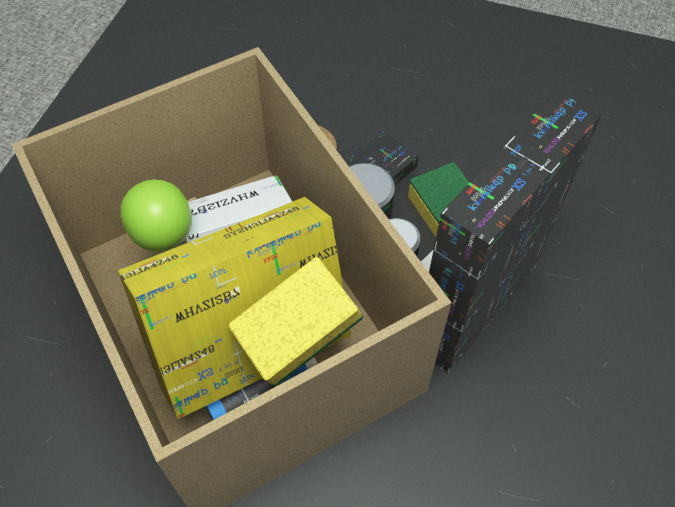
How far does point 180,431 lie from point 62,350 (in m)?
0.188

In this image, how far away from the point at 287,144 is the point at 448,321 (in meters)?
0.302

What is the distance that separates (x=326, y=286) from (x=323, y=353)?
192 millimetres

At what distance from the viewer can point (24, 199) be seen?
1.040m

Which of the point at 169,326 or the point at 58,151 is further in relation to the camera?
the point at 58,151

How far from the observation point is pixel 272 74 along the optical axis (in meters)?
0.864

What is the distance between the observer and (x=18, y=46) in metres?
2.186

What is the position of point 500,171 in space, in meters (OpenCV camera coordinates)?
(0.153, -0.076, 0.699)

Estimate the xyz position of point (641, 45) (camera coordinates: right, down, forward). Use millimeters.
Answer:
(493, -337, 1208)

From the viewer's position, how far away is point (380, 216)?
75.7 centimetres

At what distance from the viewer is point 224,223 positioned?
861 mm

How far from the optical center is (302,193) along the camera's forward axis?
0.965 meters

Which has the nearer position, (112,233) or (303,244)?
(303,244)

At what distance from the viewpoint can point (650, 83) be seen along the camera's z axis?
3.814 ft

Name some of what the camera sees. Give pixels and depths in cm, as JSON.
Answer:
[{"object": "sponge", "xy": [294, 322], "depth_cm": 73.6}]

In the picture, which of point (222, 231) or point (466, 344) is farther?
point (466, 344)

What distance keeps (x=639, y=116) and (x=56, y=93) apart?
158.8cm

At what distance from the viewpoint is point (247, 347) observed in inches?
29.05
